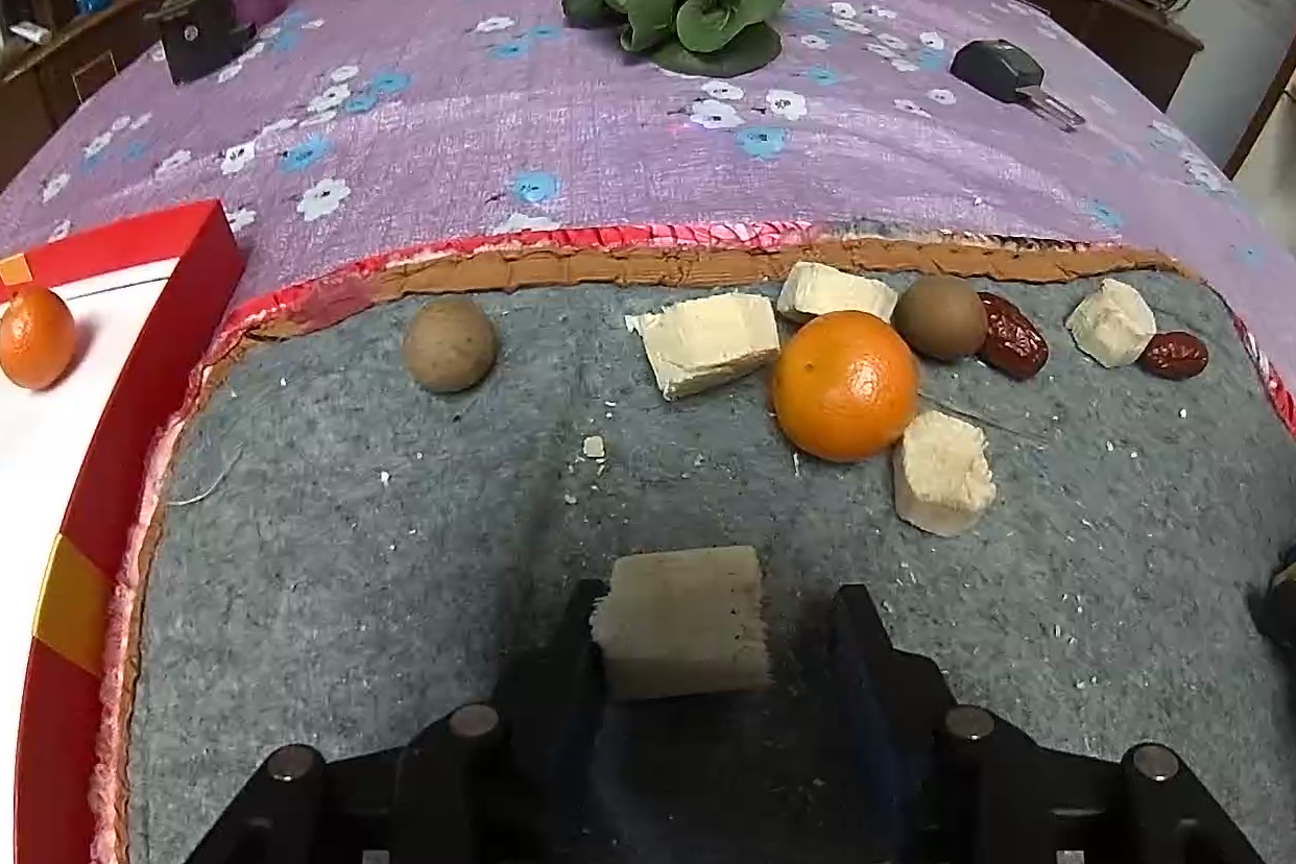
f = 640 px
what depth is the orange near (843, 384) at 13.4 cm.
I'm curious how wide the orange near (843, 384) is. 3.2 cm.
